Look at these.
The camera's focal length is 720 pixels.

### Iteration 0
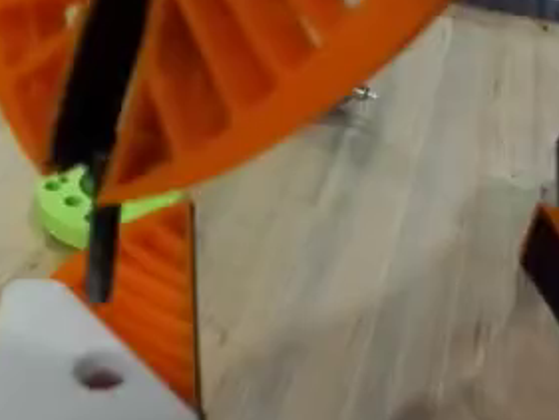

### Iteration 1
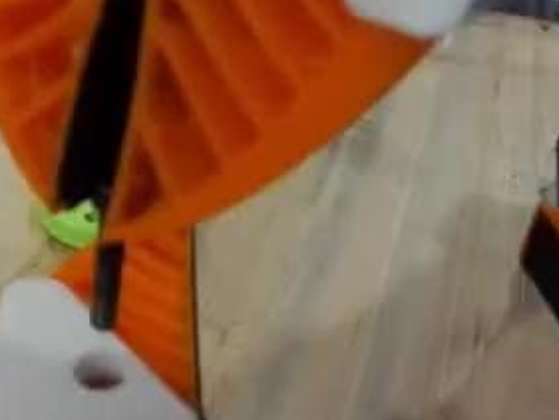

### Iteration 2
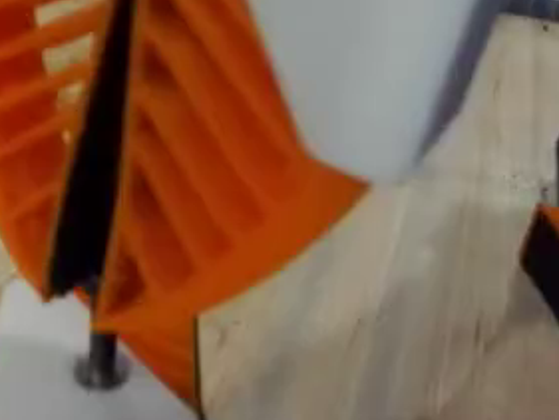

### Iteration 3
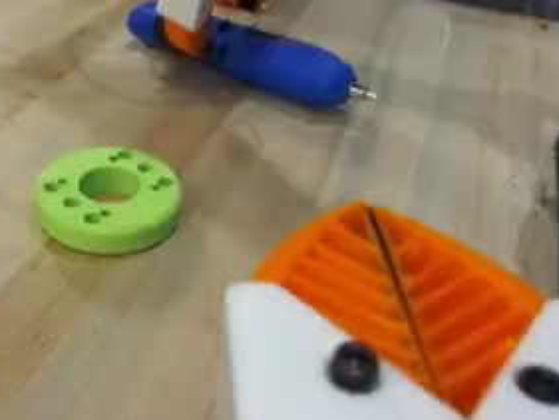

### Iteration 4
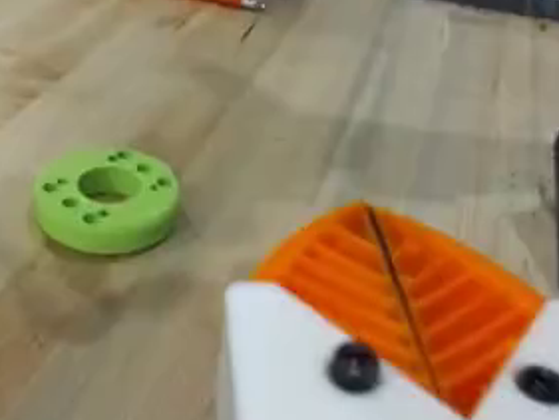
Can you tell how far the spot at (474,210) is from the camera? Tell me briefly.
Its depth is about 19.9 inches.

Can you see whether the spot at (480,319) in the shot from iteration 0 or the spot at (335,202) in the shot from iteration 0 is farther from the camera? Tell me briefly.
It would be the spot at (335,202) in the shot from iteration 0.

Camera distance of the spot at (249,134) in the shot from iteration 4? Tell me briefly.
Around 21.3 inches.

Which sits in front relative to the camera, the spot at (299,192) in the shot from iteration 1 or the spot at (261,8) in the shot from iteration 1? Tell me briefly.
The spot at (261,8) in the shot from iteration 1 is closer to the camera.

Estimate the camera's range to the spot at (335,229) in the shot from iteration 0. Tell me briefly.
The depth is 18.3 inches.

